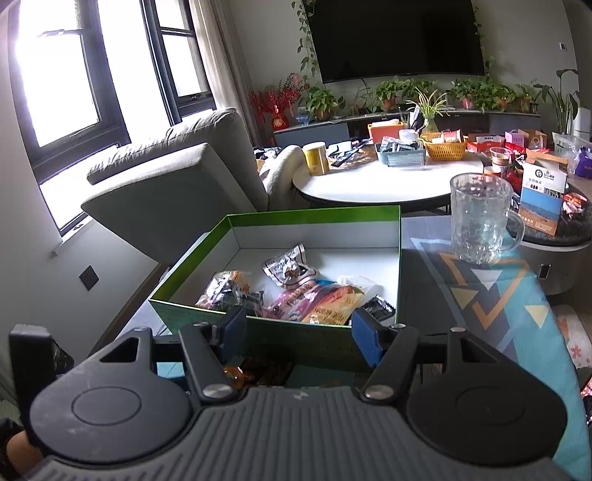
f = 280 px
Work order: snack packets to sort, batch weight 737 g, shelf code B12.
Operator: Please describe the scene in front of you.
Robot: You are facing a table with a geometric-patterned cover, where an open green box with a white interior holds several packets. Behind it are a grey reclining chair, a round white table with assorted items on it, and a row of potted plants along the back wall. Tall dark-framed windows let in bright light on the left.
Operator: What depth does the camera see the surface at (475, 188) at in metres?
Robot: 0.30 m
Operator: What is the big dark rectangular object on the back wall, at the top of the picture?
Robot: A television screen
Operator: how far away is the patterned worktop at (481, 296) from the camera in this shot
(Unit: metres)
Robot: 0.27 m
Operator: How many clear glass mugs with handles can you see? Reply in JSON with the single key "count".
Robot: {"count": 1}
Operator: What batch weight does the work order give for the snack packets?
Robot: The work order gives a batch weight of 737 g.
